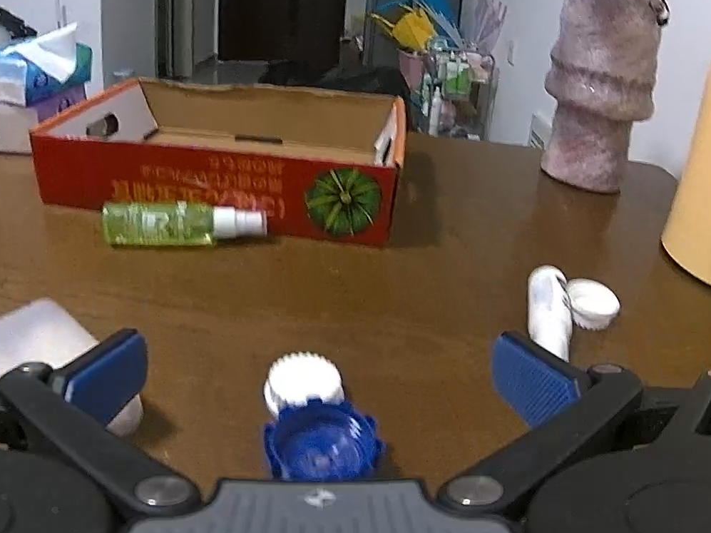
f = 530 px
the vase at (x=602, y=94) ↔ the blue cap at (x=323, y=444) distance (inches) = 19
the vase distance to camera (inches) = 20
the white ribbed cap at (x=304, y=386) depth from viewpoint (inches) = 10
the green spray bottle real-world length (inches) = 5
lens-to-red cardboard box distance (inches) = 17
dist the green spray bottle at (x=177, y=224) to the red cardboard box at (x=213, y=187) (inches) = 2
the white ribbed cap at (x=304, y=386) distance from the white frosted container at (x=35, y=347) (inches) = 5
